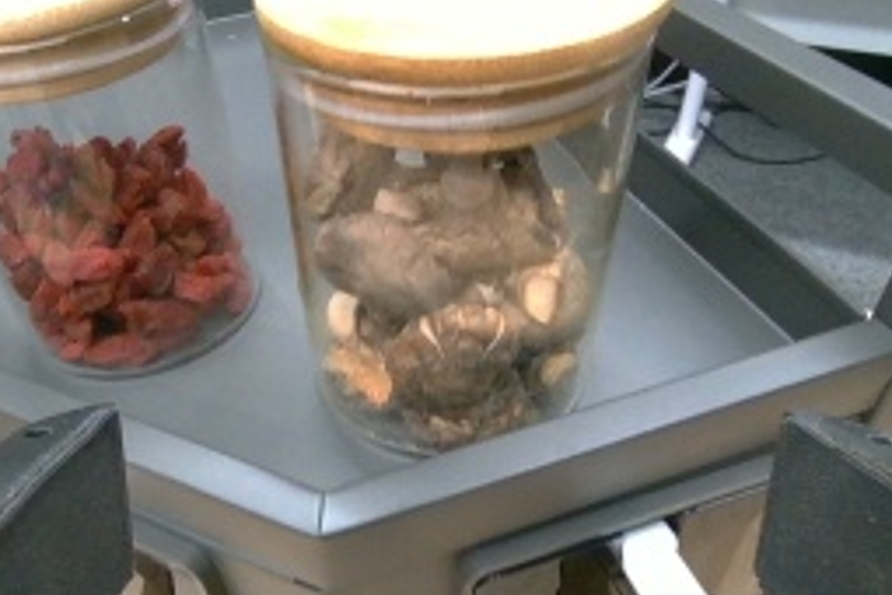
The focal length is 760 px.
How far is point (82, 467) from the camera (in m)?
0.084
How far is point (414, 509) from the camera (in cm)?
13.4
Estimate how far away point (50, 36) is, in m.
0.132
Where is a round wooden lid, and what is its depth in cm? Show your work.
Pixel: (452, 29)
Opposite edges: (264, 28), (655, 28)
Size in pixels = 655 - 264 = 391 px
Actual size: about 5.7 cm
Depth = focal length * actual size / size in pixels = 760 * 5.7 / 391 = 11.1 cm
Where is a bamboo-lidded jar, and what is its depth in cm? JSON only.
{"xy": [456, 75], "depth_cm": 10.3}
